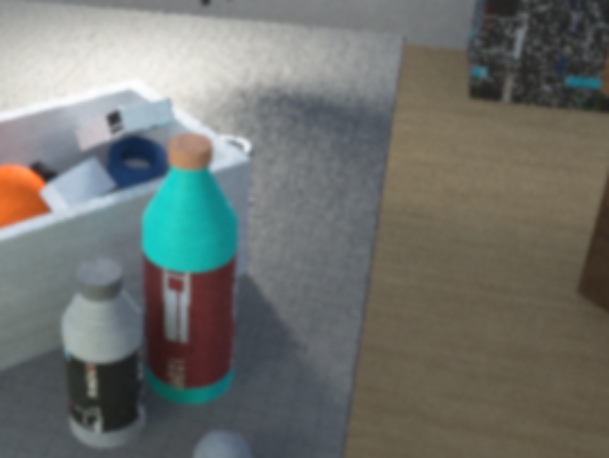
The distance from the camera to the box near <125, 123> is 71.7 centimeters.
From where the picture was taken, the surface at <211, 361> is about 64.2 centimeters away.
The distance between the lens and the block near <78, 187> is 72.1 centimeters.
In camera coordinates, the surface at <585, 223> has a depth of 220.4 centimeters.
